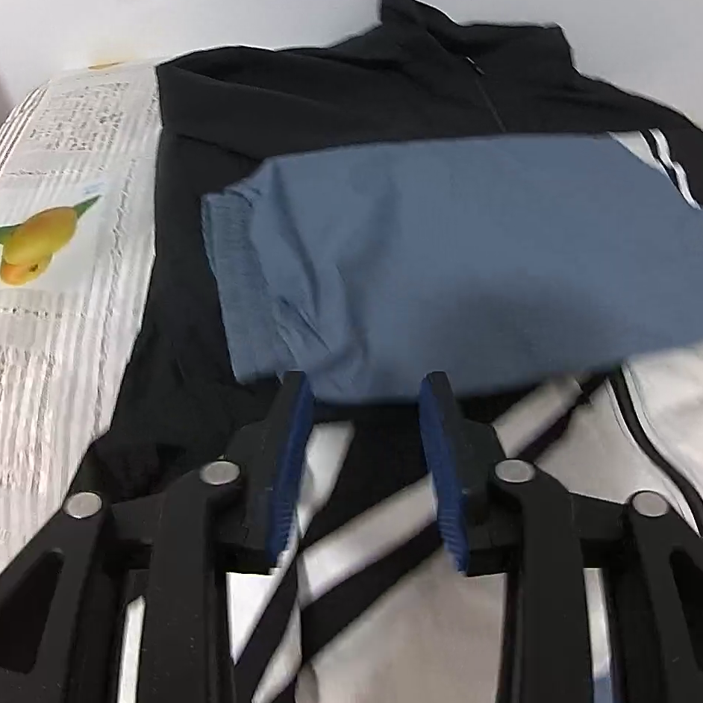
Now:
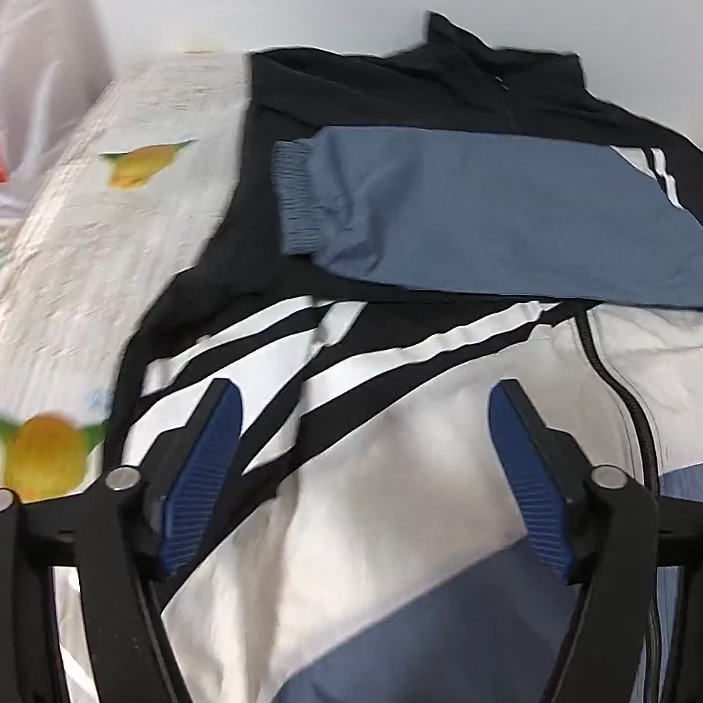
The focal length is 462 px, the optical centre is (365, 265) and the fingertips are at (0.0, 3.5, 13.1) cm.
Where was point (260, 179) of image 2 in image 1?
[188, 250]
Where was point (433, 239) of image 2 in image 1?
[427, 308]
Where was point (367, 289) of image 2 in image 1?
[353, 411]
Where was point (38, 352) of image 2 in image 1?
out of view
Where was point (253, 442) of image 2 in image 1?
[250, 676]
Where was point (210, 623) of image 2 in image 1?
out of view
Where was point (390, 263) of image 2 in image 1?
[378, 358]
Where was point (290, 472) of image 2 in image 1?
[305, 671]
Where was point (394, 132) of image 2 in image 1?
[357, 155]
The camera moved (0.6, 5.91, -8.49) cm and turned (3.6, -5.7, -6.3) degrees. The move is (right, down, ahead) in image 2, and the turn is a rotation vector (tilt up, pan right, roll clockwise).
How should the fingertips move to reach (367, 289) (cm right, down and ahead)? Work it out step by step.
In image 1: (353, 411)
Lens distortion: small
Without the rotation = (353, 411) rotated by (-3.6, 5.7, 6.3) degrees = (381, 444)
Disparity in y = 444 - 289 = 155 px
Pixels from centre = 444 - 265 = 179 px
Depth = (focal length * move down - pixels from centre * move ahead) / disparity = (462 * 5.91 - 179 * (-8.49)) / 155 = (2730.42 - (-1519.71)) / 155 = 4250.13 / 155 = 27.4 cm
Right of the camera = (x - centre x) * depth / focal length = (367 - 365) * 27.4 / 462 = 0.1 cm
Down from the camera = (y - centre y) * depth / focal length = (289 - 265) * 27.4 / 462 = 1.4 cm
From the fingertips = (right, down, depth) - fingertips = (0.1, 1.4, 27.4) - (0.0, 3.5, 13.1) = (0.1, -2.1, 14.3) cm
Between the fingers? no
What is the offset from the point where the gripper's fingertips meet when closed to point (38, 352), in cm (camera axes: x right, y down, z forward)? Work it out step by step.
In image 1: out of view, so can't triangulate
Depth: about 21.7 cm
Right of the camera: about -19.1 cm
Down from the camera: about 5.1 cm
From the fingertips = (right, down, depth) - fingertips = (-19.1, 5.1, 21.7) - (0.0, 3.5, 13.1) = (-19.1, 1.6, 8.6) cm
Between the fingers? no
